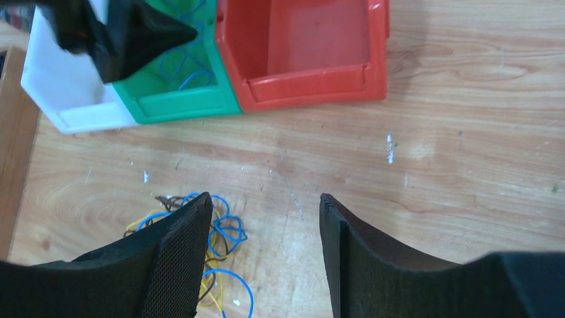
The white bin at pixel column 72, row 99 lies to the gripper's left.
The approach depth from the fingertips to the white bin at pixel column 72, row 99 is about 0.207 meters.
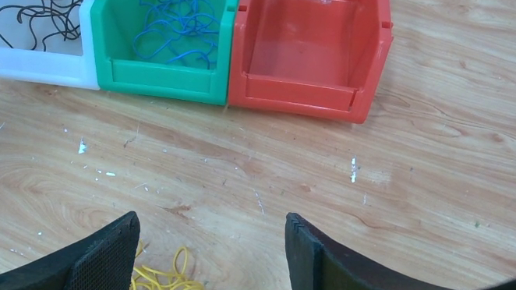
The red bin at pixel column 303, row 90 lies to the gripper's right.
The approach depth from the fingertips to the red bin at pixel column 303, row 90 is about 0.158 meters.
